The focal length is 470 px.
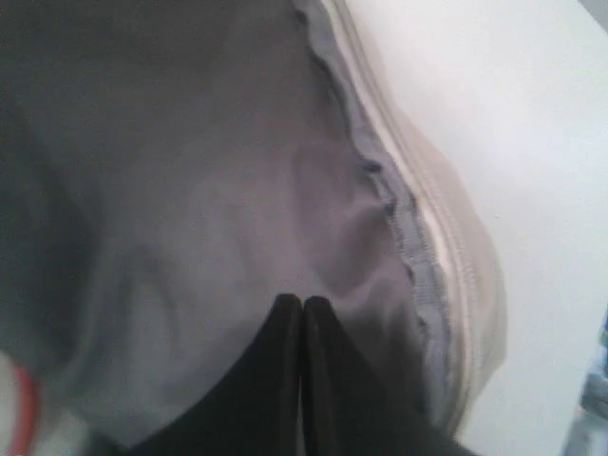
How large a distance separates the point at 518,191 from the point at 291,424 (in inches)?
14.14

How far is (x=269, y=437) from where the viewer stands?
6.2 cm

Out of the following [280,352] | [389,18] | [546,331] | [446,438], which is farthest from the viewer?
[546,331]

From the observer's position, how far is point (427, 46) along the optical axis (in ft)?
1.081

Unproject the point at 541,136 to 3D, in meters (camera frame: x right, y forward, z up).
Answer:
(0.195, 0.386, 0.058)

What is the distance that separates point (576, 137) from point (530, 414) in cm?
24.0

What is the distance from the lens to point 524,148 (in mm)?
379

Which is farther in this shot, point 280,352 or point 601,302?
point 601,302

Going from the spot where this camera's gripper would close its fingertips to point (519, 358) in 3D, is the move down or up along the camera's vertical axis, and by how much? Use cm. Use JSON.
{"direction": "down", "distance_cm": 9.3}

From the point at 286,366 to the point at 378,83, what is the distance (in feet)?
0.838

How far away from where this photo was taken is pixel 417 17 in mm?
324

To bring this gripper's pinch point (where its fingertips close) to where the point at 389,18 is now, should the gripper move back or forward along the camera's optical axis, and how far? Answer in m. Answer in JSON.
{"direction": "forward", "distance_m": 0.194}

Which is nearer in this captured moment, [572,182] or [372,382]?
[372,382]

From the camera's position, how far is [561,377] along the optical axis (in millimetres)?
415

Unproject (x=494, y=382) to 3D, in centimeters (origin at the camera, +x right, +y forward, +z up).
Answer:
(15.5, 38.1, -14.1)

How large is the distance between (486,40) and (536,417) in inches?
12.40

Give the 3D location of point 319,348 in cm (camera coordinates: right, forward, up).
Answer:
(0.3, 9.1, -2.7)

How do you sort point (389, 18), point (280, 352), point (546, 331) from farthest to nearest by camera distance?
point (546, 331) → point (389, 18) → point (280, 352)

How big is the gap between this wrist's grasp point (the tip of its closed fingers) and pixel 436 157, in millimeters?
250

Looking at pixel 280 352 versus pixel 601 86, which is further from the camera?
pixel 601 86

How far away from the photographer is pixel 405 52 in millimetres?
322

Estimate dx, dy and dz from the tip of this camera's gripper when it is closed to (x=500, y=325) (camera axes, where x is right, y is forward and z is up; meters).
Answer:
(0.159, 0.258, -0.062)

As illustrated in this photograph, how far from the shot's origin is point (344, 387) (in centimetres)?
7.7

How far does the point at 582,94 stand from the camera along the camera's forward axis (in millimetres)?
406

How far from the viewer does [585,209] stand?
16.43 inches

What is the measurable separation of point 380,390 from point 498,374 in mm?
354

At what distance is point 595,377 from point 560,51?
0.294 meters
